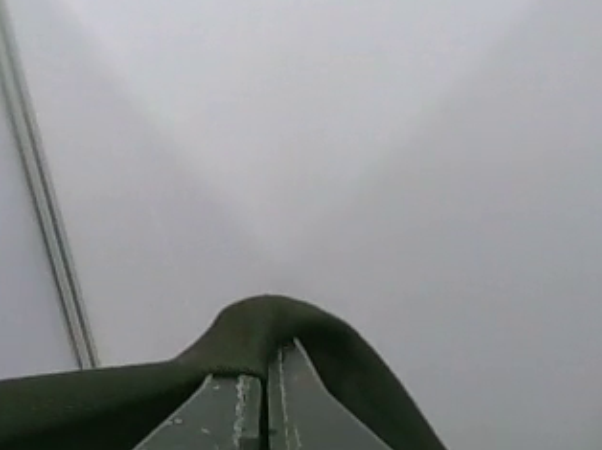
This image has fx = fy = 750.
point (127,165) vs point (384,85) nearer: Point (384,85).
distance between point (505,295) and point (232,219): 0.37 m.
point (543,406) distance to camera: 0.91 m.
camera depth of point (449,240): 0.89 m.
